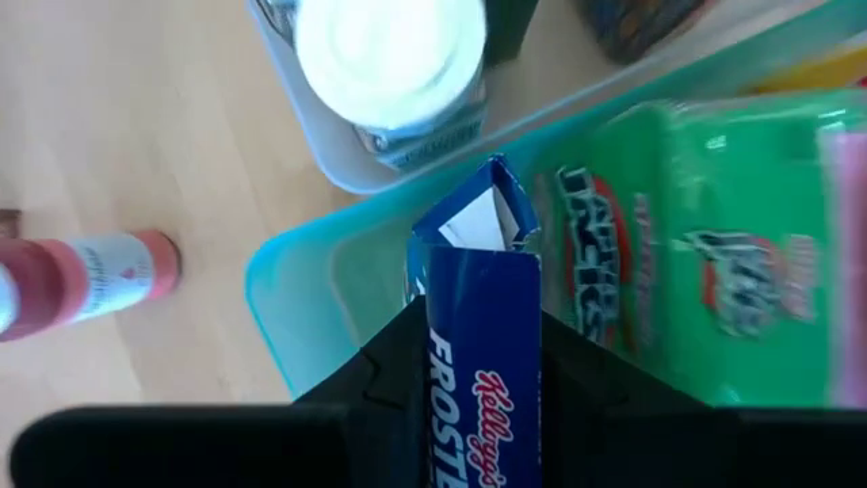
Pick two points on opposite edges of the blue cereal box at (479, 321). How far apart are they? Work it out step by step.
True size ≈ 1.8 cm
Edges: (428, 321), (539, 321)
Size in pixels = 539 - 428 = 111 px
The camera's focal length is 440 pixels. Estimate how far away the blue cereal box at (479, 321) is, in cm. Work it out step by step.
Depth = focal length × true size / size in pixels = 440 × 1.8 / 111 = 7.1 cm
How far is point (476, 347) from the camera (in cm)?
7.1
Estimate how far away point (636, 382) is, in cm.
6.4
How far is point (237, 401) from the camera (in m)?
0.227
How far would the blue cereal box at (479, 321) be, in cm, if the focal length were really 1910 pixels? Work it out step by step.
Depth = focal length × true size / size in pixels = 1910 × 1.8 / 111 = 31.0 cm
